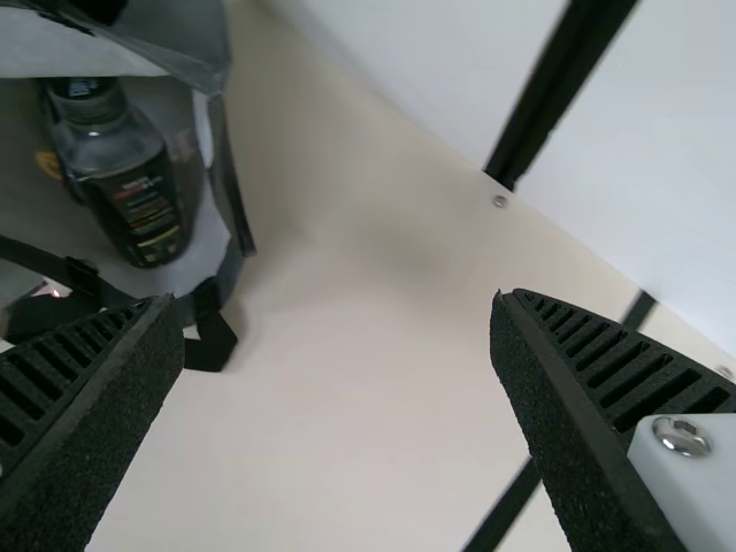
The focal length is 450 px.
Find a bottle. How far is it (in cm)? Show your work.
Location: (110, 150)
Opposite edges: (71, 182), (167, 152)
Span in the image = sqrt((167 - 71)^2 + (182 - 152)^2) = 101 px
True span ≈ 6.6 cm
Depth = focal length * true span / span in the image = 450 * 6.6 / 101 = 29.4 cm
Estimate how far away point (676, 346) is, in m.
0.414
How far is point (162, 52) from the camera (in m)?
0.221
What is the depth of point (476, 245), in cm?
43.8
